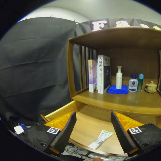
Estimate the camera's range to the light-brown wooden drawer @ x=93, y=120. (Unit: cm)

31.9 centimeters.

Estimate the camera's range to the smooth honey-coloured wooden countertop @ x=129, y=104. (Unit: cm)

26.6 centimeters.

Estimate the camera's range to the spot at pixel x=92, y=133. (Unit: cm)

23.6 centimeters.

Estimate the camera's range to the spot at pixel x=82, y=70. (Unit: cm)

50.4 centimeters.

